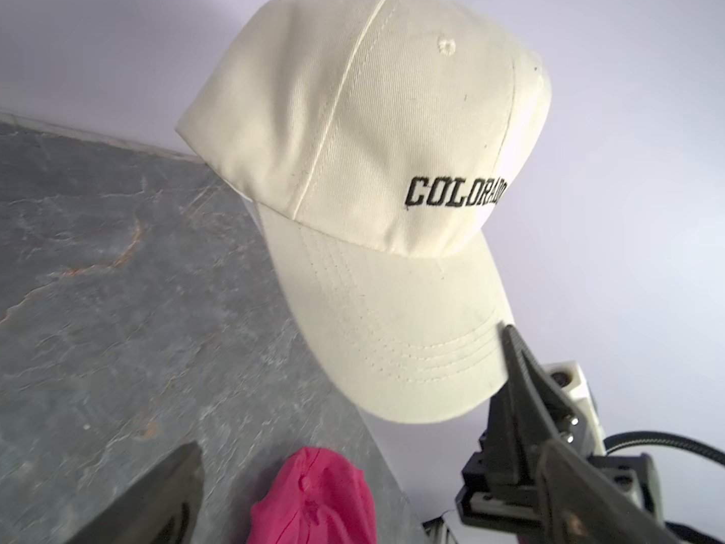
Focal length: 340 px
> Determine whether pixel 81,394 is positioned farther from the camera than pixel 161,240. Return a boolean.
false
> Quick one: depth of pixel 224,363 (metres)?
0.393 meters or so.
> From where this photo was taken, how far away is pixel 623,158 (metres)?
I'd estimate 0.471 meters.
> Please tell me the depth of pixel 552,394 as seen from the camera. (Unit: metres)
Somewhere near 0.195 meters.
> What's the as-the-crow-flies distance from pixel 623,158 to pixel 224,363 (metres)?
Just about 0.580 meters.
> Seen from the camera, which is farther off, pixel 575,149 or pixel 30,447?
I think pixel 575,149.
> Estimate the real-world distance between pixel 552,394 and pixel 575,149. (Unit: metres)
About 0.421 meters apart.
> Could you tell me how far apart pixel 81,394 and pixel 30,447 really are (metres)?
Straight line: 0.044 meters.
